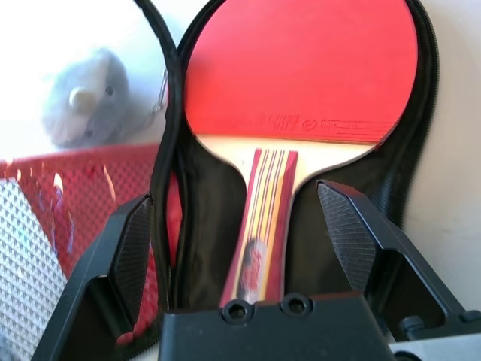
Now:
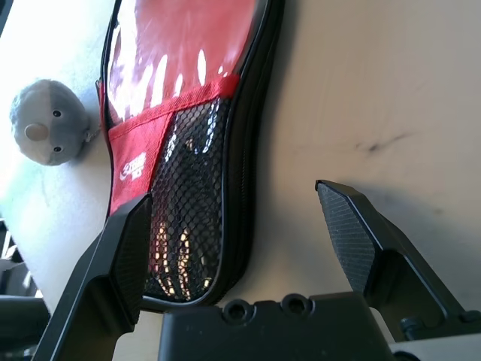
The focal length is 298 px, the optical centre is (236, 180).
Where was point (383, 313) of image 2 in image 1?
on the gripper
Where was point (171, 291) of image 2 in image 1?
hidden
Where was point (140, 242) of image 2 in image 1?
on the gripper
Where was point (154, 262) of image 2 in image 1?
hidden
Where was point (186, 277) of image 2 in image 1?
hidden
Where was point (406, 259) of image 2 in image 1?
on the gripper
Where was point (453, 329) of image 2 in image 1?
on the gripper
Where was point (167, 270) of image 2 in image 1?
hidden
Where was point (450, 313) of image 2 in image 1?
on the gripper
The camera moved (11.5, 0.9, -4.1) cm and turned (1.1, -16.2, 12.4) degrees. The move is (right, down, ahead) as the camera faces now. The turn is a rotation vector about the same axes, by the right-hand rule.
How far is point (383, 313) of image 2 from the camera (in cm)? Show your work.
Same point in image 1: it moves with the camera, so can't triangulate
Estimated depth ≈ 9.1 cm
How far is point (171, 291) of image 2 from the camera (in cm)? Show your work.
Same point in image 1: hidden, so can't triangulate
Estimated depth ≈ 16.2 cm
